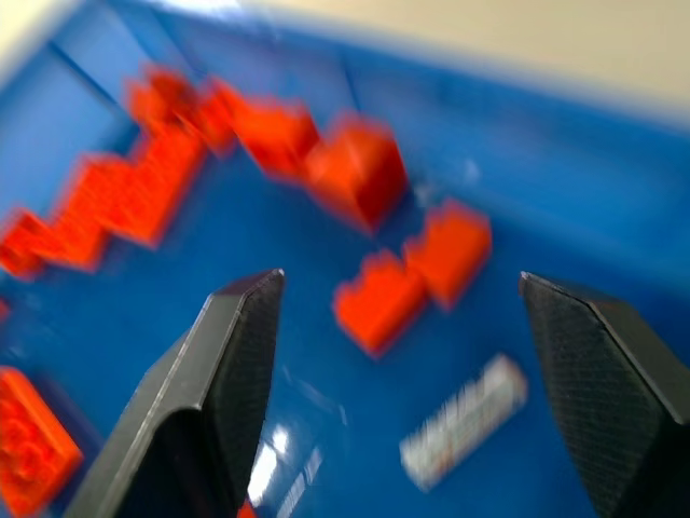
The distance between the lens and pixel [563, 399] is 3 inches.
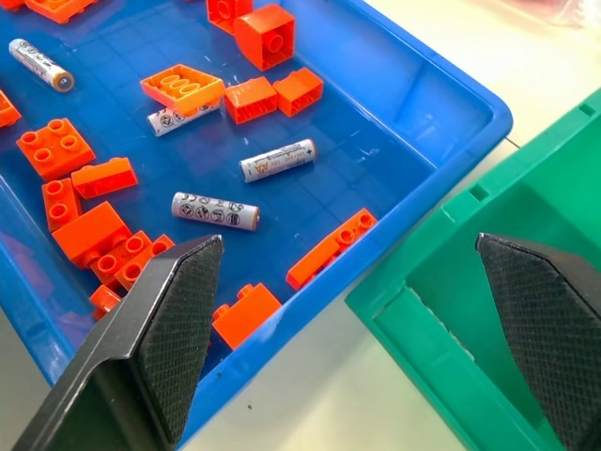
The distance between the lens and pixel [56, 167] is 8 inches.
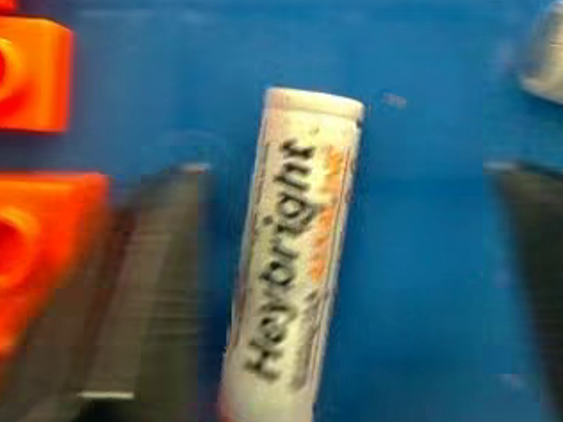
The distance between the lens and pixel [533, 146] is 5 inches.
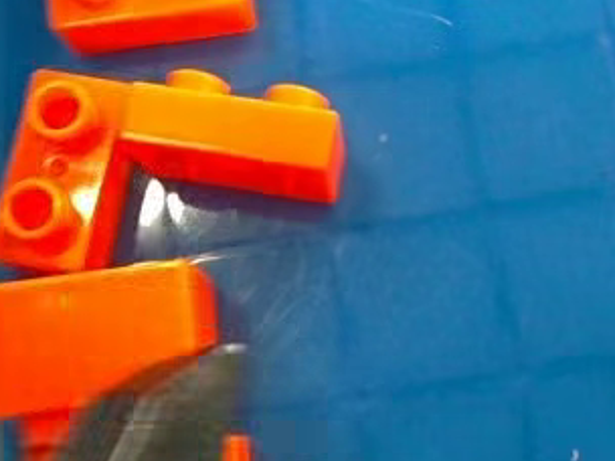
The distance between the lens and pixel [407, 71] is 6 inches.
